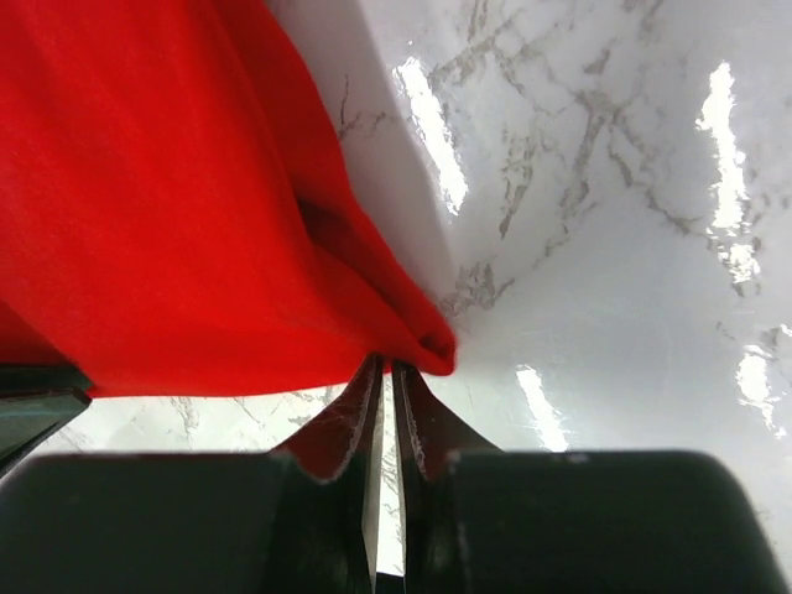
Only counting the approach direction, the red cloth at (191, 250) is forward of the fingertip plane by 0.030 m.
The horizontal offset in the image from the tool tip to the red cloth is 0.062 m to the left.
